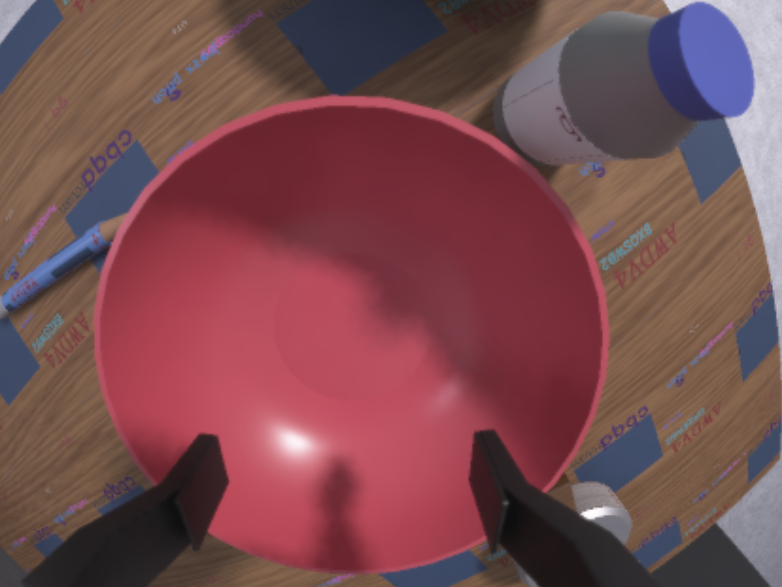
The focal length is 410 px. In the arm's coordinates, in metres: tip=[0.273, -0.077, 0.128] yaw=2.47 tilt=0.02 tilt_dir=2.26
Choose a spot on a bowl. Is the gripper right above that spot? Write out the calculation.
Bowl: at (350, 327)
Going straight down, the gripper lands at: (351, 352)
Offset right in the picture ≈ 0.000 m
Offset up in the picture ≈ 0.013 m
Picture right, in the arm's axes = (cos(yaw), sin(yaw)) = (cos(2.47), sin(2.47)) = (-0.783, 0.622)
Picture up, in the arm's axes = (-sin(yaw), cos(yaw)) = (-0.622, -0.783)
Move = offset right * picture right + offset up * picture up = 0.000 * (-0.783, 0.622) + 0.013 * (-0.622, -0.783) = (-0.008, -0.010) m
Target = tip + move = (0.273, -0.077) + (-0.008, -0.010) = (0.265, -0.087) m
Length of the move = sqrt((-0.008)^2 + (-0.010)^2) = 0.013 m
Lined up (within 0.02 m)? 0.013 < 0.02, so yes
